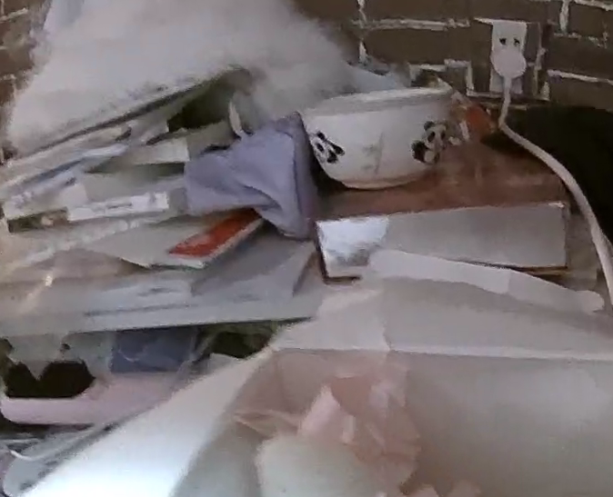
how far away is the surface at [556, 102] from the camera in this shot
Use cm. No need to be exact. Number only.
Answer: 59
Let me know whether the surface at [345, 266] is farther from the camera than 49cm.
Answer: Nope.
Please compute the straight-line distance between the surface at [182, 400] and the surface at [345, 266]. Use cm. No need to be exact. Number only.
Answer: 19
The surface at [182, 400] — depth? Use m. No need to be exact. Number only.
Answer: 0.19
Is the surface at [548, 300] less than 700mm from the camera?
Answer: Yep.
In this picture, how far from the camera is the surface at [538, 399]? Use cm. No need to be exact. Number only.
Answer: 17
